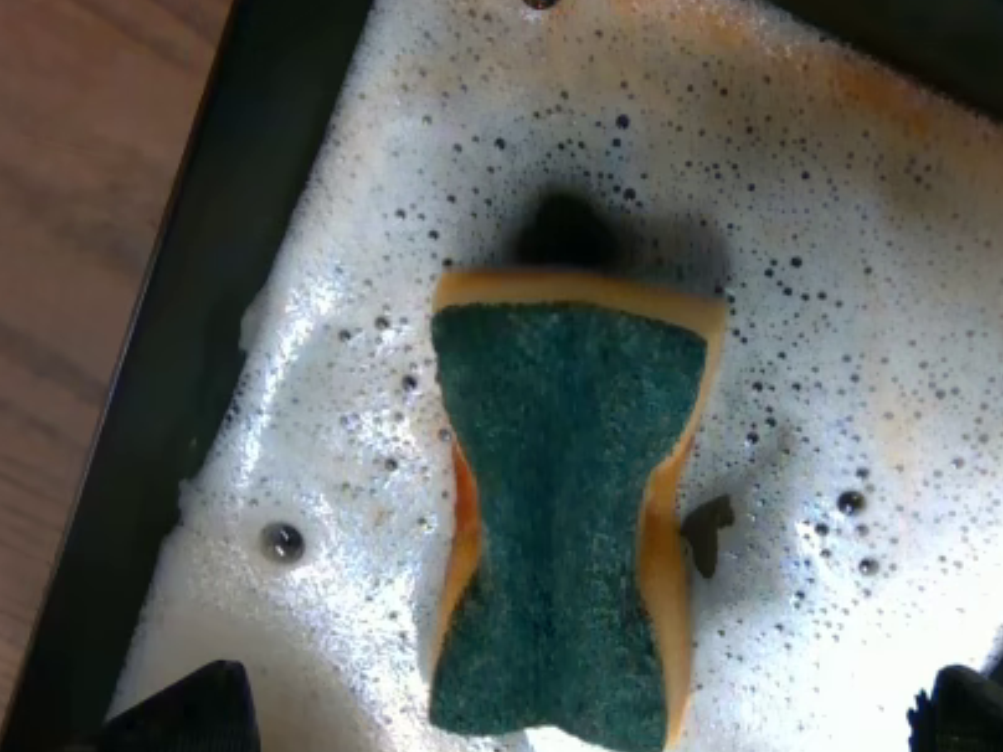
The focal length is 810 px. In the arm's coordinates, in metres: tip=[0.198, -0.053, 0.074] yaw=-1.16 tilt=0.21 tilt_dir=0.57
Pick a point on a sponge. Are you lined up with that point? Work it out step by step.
Sponge: at (569, 537)
Going straight down, the gripper lands at: (589, 543)
Error right in the picture: about -0.004 m
Error up in the picture: about 0.002 m
Picture right, in the arm's axes = (cos(yaw), sin(yaw)) = (cos(-1.16), sin(-1.16)) = (0.399, -0.917)
Picture up, in the arm's axes = (-sin(yaw), cos(yaw)) = (0.917, 0.399)
Move = error right * picture right + error up * picture up = -0.004 * (0.399, -0.917) + 0.002 * (0.917, 0.399) = (0.000, 0.004) m
New position = tip + move = (0.198, -0.053) + (0.000, 0.004) = (0.198, -0.049) m
Length of the move = sqrt(0.000^2 + 0.004^2) = 0.004 m
Lined up (within 0.02 m)? 0.004 < 0.02, so yes
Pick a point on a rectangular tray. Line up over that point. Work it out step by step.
Rectangular tray: at (199, 276)
Going straight down, the gripper lands at: (589, 543)
Error right in the picture: about -0.076 m
Error up in the picture: about 0.045 m
Picture right, in the arm's axes = (cos(yaw), sin(yaw)) = (cos(-1.16), sin(-1.16)) = (0.399, -0.917)
Picture up, in the arm's axes = (-sin(yaw), cos(yaw)) = (0.917, 0.399)
Move = error right * picture right + error up * picture up = -0.076 * (0.399, -0.917) + 0.045 * (0.917, 0.399) = (0.011, 0.088) m
New position = tip + move = (0.198, -0.053) + (0.011, 0.088) = (0.209, 0.035) m
Length of the move = sqrt(0.011^2 + 0.088^2) = 0.089 m
Already lined up (within 0.02 m)? 0.089 >= 0.02, so no
